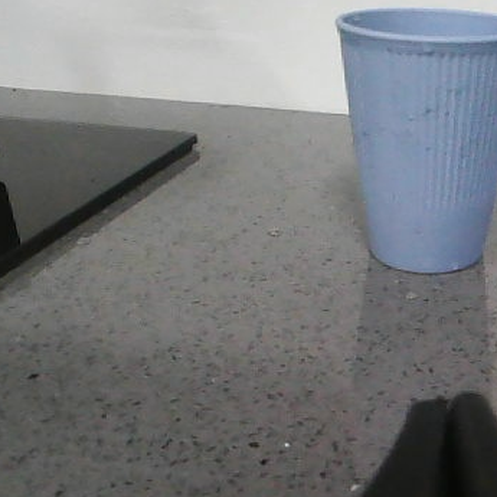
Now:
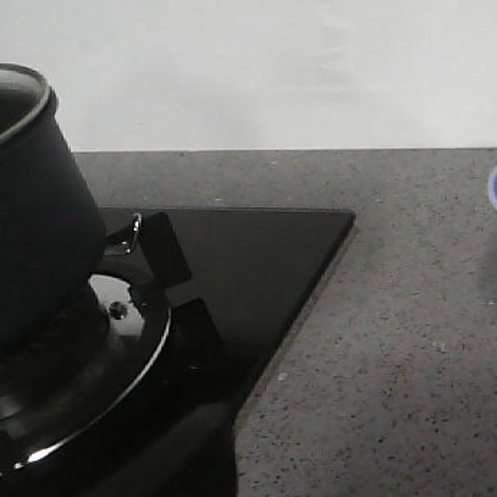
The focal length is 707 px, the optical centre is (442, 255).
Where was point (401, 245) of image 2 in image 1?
[244, 166]
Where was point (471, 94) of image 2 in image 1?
[336, 52]
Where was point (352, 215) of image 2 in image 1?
[193, 136]
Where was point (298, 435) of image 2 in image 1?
[90, 281]
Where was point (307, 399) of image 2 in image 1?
[108, 257]
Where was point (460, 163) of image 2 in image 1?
[318, 121]
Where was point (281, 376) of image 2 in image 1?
[82, 241]
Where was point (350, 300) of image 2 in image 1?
[178, 196]
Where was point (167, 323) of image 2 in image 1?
out of view
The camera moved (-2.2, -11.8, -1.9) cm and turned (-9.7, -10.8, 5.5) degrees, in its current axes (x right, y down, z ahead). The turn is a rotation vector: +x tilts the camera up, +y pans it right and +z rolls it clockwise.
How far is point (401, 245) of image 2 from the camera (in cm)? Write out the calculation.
Match in image 1: (244, 166)
Lens distortion: small
Without the rotation = (244, 166) rotated by (9.7, 10.8, -5.5) degrees = (365, 59)
Shift in y = 59 − 245 = -186 px
Pixels from centre = 59 − 255 = -196 px
Depth = (focal length × move down − pixels from centre × move ahead) / shift = (707 × (-11.8) − (-196) × (-1.9)) / (-186) = (-8342.6 − 372.4) / (-186) = -8715 / (-186) = 46.9 cm
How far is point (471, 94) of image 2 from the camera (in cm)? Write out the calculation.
Match in image 1: (336, 52)
Lens distortion: small
Without the rotation = (336, 52) rotated by (9.7, 10.8, -5.5) degrees = (442, -76)
Shift in y = -76 − 94 = -170 px
Pixels from centre = -76 − 255 = -331 px
Depth = (focal length × move down − pixels from centre × move ahead) / shift = (707 × (-11.8) − (-331) × (-1.9)) / (-170) = (-8342.6 − 628.9) / (-170) = -8971.5 / (-170) = 52.8 cm
